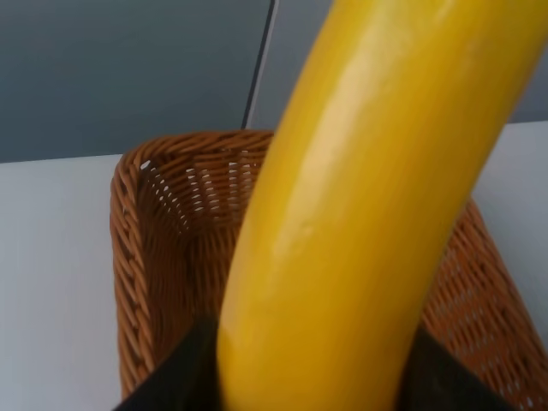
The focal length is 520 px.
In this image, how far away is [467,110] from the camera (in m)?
0.066

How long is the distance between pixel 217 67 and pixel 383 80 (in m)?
0.419

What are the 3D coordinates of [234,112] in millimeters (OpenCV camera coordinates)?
(-46, -99, 533)

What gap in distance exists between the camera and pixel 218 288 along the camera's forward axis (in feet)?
0.927

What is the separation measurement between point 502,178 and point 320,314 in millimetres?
377

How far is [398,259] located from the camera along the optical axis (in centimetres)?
7.1

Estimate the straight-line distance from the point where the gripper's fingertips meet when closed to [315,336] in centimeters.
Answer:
5.2

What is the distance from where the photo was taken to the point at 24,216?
0.300 metres

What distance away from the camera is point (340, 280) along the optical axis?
2.76 inches

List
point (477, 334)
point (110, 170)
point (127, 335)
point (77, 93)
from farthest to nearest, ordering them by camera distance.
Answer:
point (77, 93), point (110, 170), point (477, 334), point (127, 335)

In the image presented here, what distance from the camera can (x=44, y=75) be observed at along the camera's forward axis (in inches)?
15.56

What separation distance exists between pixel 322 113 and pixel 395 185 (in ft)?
0.044

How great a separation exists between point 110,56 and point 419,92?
1.267ft

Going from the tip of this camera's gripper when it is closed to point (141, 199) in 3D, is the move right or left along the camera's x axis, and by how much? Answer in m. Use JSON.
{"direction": "left", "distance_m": 0.071}

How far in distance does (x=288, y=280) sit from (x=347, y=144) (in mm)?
20

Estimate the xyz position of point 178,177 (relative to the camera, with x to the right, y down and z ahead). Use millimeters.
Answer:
(-54, -17, 282)

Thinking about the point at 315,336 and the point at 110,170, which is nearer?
the point at 315,336

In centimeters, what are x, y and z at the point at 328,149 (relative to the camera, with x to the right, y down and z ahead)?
(0.7, -0.8, 6.8)

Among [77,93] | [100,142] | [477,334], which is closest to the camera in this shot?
[477,334]

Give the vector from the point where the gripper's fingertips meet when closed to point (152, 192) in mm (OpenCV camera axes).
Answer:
(-69, -39, 147)

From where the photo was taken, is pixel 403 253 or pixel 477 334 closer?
pixel 403 253

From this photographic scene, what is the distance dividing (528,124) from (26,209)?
398mm

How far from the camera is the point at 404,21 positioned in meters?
0.063

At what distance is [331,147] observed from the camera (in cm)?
6.8

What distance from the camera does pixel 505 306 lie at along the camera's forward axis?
0.868 ft

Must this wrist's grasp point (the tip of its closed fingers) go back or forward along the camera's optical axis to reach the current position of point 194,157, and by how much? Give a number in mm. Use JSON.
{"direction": "forward", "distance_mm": 157}

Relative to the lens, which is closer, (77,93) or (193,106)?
(77,93)
